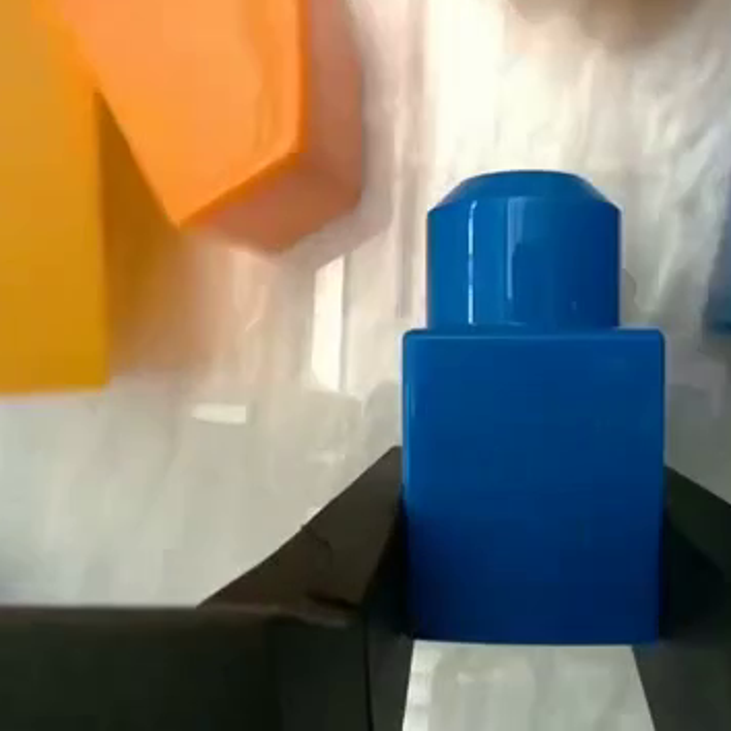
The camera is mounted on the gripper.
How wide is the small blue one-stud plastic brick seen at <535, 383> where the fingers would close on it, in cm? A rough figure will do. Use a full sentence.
A gripper closing on the small blue one-stud plastic brick seen at <535, 383> needs an opening of about 3 cm.
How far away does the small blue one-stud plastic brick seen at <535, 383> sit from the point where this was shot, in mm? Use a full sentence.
From the viewpoint of this photo, the small blue one-stud plastic brick seen at <535, 383> is 79 mm away.
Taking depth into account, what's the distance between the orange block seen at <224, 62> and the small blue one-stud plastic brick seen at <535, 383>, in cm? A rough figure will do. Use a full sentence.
Taking depth into account, the orange block seen at <224, 62> and the small blue one-stud plastic brick seen at <535, 383> are 5 cm apart.
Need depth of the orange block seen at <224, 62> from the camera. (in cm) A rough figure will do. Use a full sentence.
Measured from the camera, the orange block seen at <224, 62> is 8 cm away.
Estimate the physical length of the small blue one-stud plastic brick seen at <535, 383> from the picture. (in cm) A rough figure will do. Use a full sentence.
The overall length of the small blue one-stud plastic brick seen at <535, 383> works out to 6 cm.
